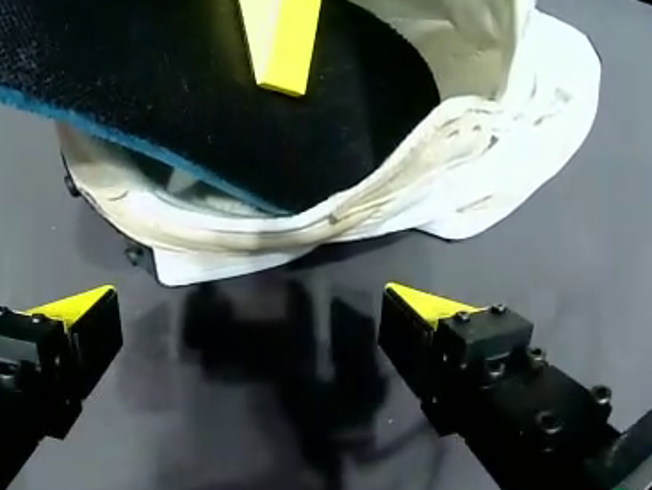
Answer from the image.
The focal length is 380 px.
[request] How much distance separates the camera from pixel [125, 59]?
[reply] It's about 5.8 centimetres away.
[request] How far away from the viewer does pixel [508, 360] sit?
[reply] Depth: 8.0 centimetres.
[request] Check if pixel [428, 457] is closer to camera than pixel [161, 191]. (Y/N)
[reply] N
